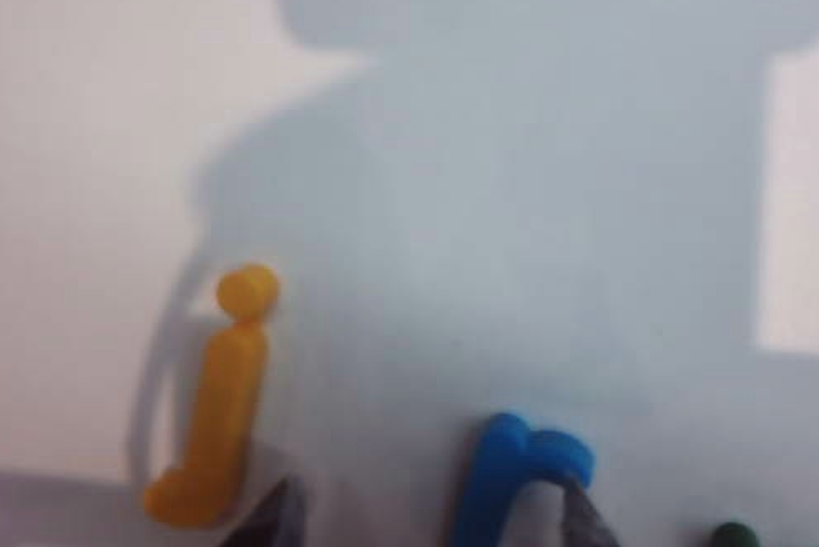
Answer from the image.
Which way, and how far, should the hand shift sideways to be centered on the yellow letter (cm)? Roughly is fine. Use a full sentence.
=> Compared with the fingertips, the yellow letter sits off to the side by 3 centimetres left.
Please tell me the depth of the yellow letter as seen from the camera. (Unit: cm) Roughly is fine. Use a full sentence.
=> From the viewpoint of this photo, the yellow letter is 11 centimetres away.
